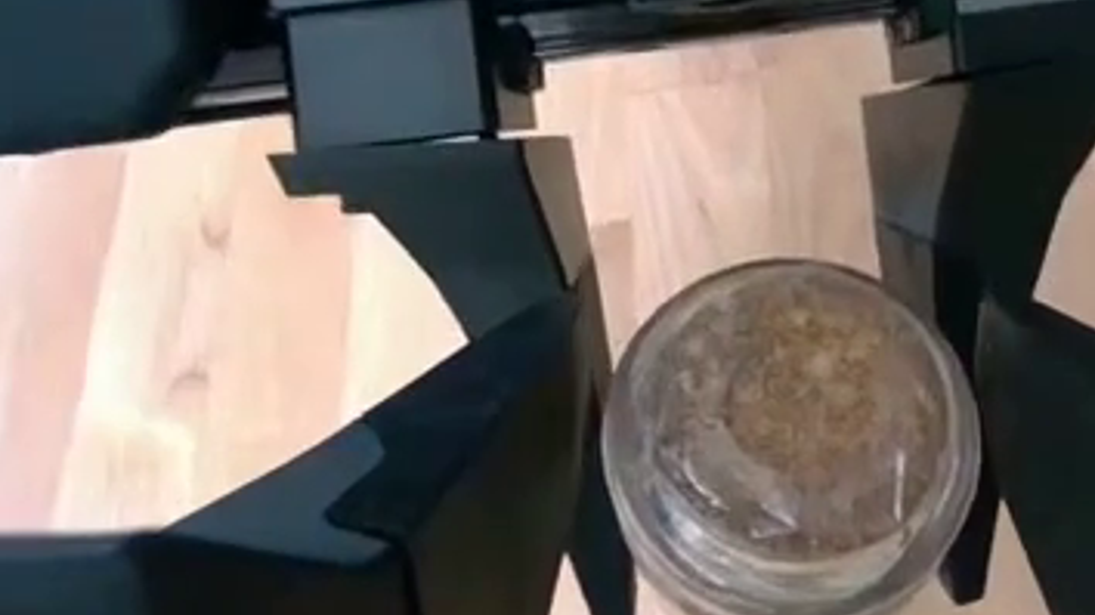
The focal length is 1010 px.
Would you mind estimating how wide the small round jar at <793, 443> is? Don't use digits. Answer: four centimetres
